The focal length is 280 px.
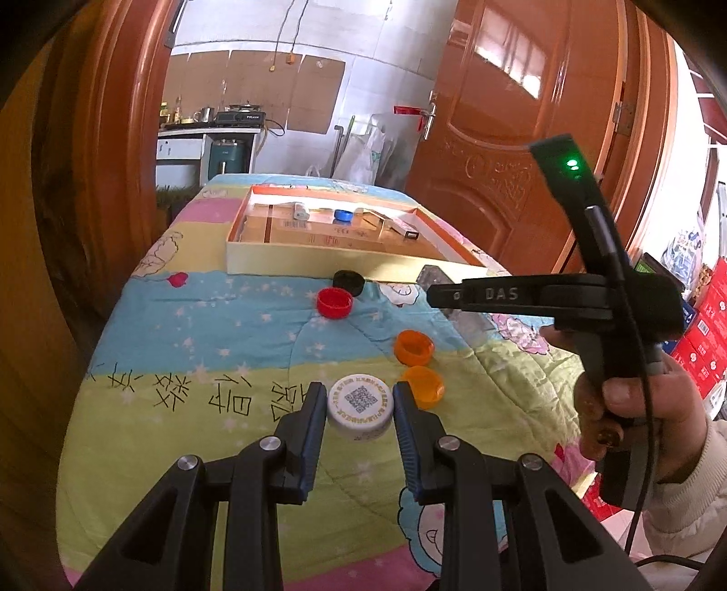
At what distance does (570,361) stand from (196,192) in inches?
78.17

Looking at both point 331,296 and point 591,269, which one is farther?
point 331,296

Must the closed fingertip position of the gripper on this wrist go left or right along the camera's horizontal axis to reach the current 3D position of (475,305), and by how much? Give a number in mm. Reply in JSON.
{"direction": "right", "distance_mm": 60}

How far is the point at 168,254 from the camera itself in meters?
0.240

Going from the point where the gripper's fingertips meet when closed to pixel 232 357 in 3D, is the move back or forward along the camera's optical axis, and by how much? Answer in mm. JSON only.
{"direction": "forward", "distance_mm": 38}

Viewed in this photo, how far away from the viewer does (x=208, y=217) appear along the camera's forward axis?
0.331m

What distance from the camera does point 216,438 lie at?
0.123 m

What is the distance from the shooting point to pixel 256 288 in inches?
9.24

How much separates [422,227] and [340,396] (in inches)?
16.02

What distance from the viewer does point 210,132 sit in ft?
3.838

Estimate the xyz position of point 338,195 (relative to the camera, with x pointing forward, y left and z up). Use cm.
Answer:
(43.6, 3.8, 20.6)

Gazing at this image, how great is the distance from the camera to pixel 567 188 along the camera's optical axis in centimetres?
9.7

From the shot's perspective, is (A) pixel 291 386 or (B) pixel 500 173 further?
(B) pixel 500 173

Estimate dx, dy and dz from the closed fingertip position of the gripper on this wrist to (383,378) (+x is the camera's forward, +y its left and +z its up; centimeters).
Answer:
(5.9, -1.5, -0.7)

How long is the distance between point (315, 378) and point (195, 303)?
0.117m

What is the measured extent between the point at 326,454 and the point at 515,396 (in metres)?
0.160

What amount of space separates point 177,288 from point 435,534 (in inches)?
10.24

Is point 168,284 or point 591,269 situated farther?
point 168,284

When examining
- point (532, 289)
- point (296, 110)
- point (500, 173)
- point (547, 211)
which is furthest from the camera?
point (296, 110)

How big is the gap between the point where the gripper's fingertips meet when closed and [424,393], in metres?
0.065

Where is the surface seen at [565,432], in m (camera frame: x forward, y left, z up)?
(0.176, -0.174, -0.098)

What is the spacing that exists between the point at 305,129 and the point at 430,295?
7.053 ft

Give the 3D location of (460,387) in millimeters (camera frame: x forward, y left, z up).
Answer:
(198, -76, -53)

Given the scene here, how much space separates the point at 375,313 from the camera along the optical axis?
0.799 ft

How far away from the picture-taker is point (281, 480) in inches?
2.66

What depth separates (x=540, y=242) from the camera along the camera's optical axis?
0.605 metres

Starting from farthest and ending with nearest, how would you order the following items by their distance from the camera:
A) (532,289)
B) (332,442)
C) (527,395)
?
(527,395) > (332,442) > (532,289)
